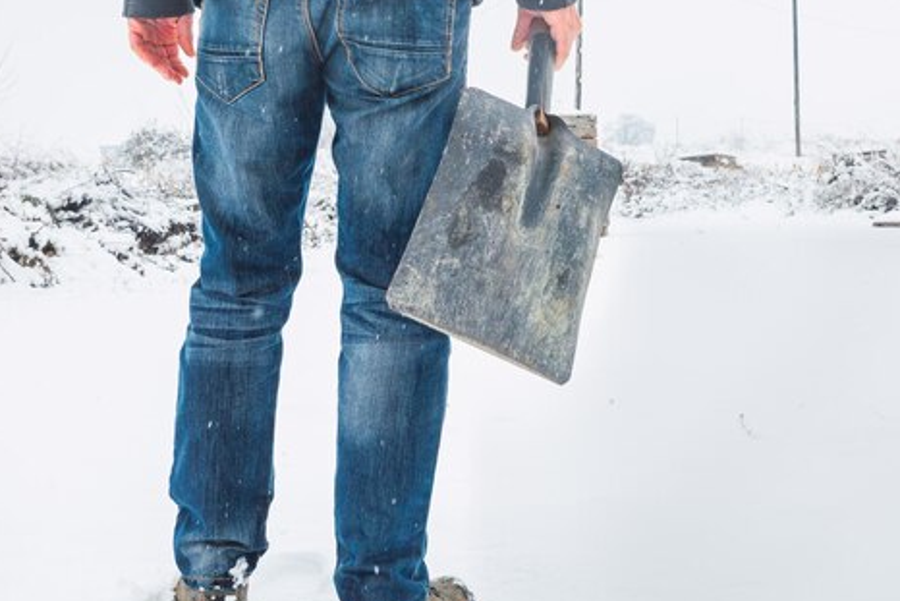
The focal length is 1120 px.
In this image, the depth of the blue jeans is roughly 1.59 m.
Side to side, the width of the shovel is about 0.24 m.
Straight-line distance, the blue jeans located at (257,265) to the jeans back pocket located at (232,31): 0.32 m.
